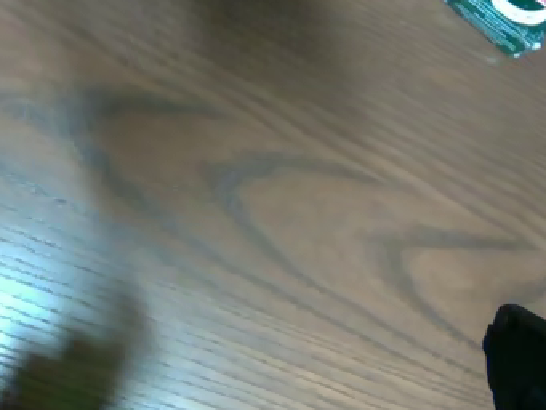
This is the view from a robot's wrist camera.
(1) What's the image-vertical offset of the green packet from the gripper's line in the wrist camera? Give it in meters.
Solution: Up 0.015 metres
(2) How far do I shift left or right to line up with the green packet?
Options: right 0.163 metres | left 0.163 metres
Solution: right 0.163 metres
(3) By how much should the gripper move forward to bring its tips level with the green packet?
Options: 0.516 metres | 0.249 metres | 2.222 metres | 1.071 metres
Solution: 0.249 metres
